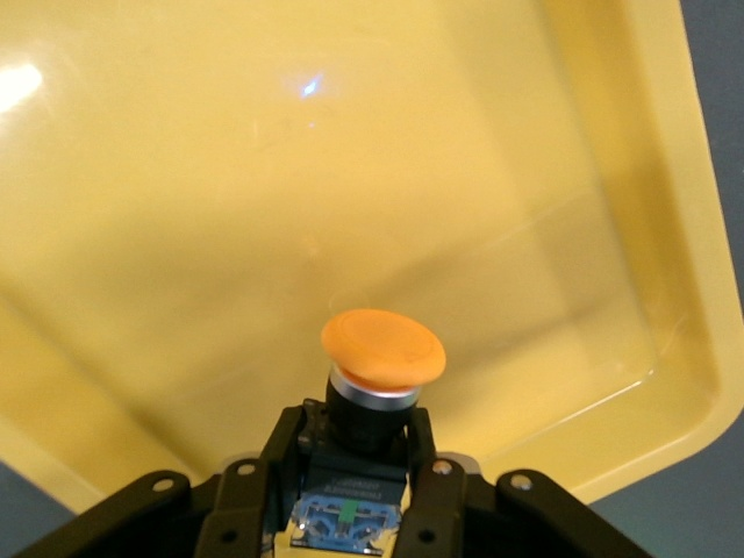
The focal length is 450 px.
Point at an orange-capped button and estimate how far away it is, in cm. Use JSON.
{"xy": [386, 351], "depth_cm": 13.5}
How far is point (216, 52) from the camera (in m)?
0.140
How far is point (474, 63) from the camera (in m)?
0.151
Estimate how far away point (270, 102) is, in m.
0.148
